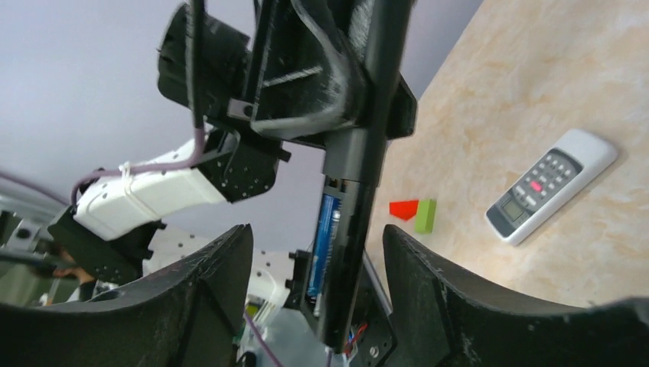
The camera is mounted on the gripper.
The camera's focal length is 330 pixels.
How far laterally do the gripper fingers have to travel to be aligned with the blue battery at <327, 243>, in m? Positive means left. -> -0.005
